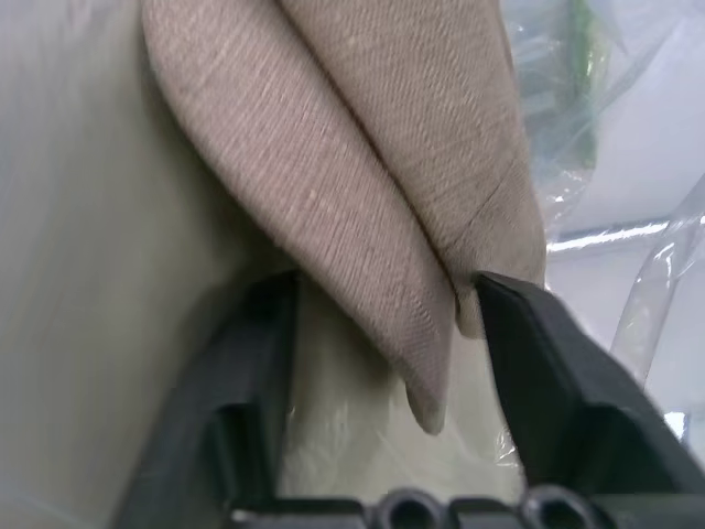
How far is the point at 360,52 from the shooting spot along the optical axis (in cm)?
7.3

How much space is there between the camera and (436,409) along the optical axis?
11.0 centimetres

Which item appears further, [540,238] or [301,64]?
[540,238]

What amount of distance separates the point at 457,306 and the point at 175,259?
71 mm

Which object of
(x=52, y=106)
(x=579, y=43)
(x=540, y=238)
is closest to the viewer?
(x=52, y=106)

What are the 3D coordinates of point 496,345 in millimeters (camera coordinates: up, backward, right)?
(-16, -89, 30)

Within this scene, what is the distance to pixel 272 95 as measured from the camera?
6.8cm

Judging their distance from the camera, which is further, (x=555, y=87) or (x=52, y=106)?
(x=555, y=87)

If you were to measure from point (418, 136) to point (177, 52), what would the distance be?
43 mm

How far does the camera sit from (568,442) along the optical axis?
0.065 metres

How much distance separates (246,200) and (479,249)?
6.0 centimetres

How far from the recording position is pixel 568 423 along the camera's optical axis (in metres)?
0.064

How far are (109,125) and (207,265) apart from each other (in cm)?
2.7

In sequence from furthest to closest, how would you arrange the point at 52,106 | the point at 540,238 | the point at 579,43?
the point at 579,43 → the point at 540,238 → the point at 52,106

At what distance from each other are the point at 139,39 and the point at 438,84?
0.051m

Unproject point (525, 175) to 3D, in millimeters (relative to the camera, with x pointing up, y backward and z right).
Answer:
(24, -111, 46)

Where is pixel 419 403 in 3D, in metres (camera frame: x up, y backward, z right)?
(-0.033, -0.106, 0.017)

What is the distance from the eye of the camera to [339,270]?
0.240 feet

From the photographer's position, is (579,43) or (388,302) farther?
(579,43)

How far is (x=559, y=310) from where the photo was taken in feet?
0.260

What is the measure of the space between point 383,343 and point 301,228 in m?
0.029

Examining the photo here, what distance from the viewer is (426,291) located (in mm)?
93

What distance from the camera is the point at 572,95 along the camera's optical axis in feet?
1.170
